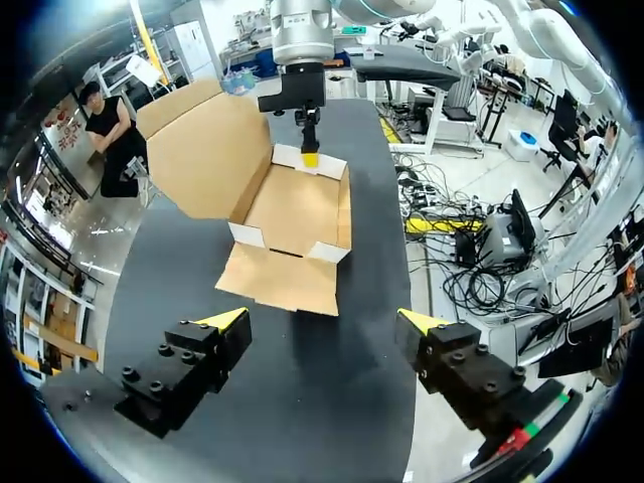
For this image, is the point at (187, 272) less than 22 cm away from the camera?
No
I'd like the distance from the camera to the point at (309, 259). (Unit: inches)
The depth is 10.8 in.
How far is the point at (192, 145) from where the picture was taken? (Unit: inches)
Approximately 7.5 in.
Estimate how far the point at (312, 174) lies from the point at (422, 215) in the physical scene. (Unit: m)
Approximately 1.021 m.
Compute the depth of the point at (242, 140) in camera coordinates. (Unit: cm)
The camera is 26.9 cm from the point at (242, 140).
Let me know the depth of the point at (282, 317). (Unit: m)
Depth: 0.292 m.
